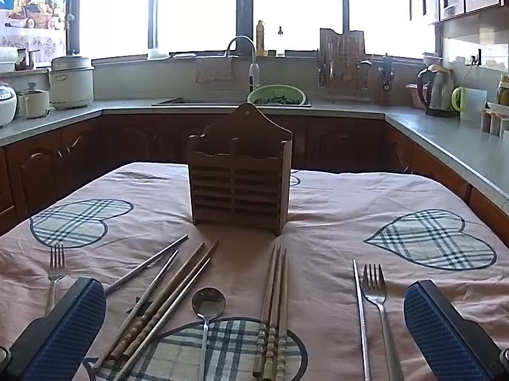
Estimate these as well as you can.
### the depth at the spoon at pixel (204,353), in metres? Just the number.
0.276

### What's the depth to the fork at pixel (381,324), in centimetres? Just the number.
30.4

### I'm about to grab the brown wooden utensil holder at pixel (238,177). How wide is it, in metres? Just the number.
0.145

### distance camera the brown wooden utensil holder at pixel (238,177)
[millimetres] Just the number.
492

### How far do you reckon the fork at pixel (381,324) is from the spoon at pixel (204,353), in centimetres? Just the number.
16.7

